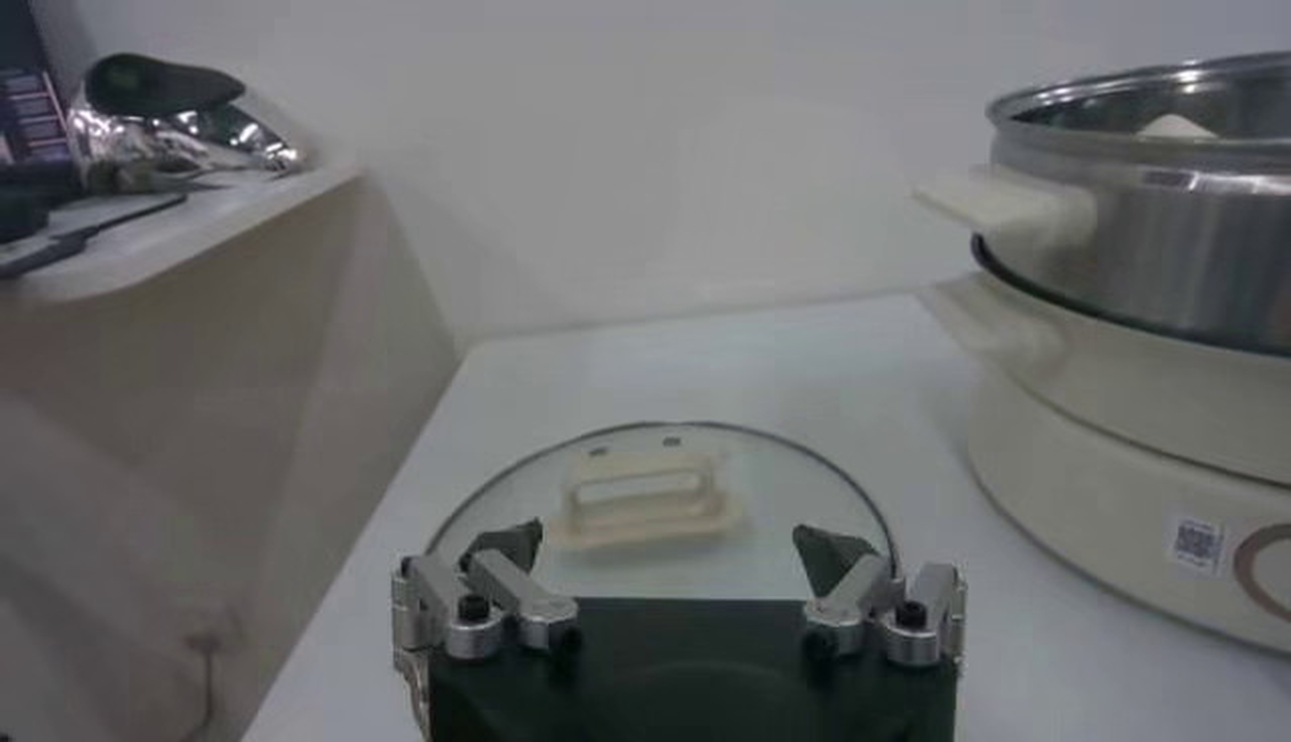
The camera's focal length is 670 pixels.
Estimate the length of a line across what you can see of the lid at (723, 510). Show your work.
Actual span: about 27.4 cm
Opposite edges: (463, 506), (879, 513)
Span in the image = sqrt((879 - 463)^2 + (513 - 506)^2) = 416 px
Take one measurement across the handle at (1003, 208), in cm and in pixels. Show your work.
Actual span: about 8.0 cm
Opposite edges: (920, 186), (1089, 232)
Span in the image = sqrt((1089 - 920)^2 + (232 - 186)^2) = 175 px
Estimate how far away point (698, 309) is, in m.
0.708
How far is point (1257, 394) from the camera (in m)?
0.245
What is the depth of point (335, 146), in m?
0.643
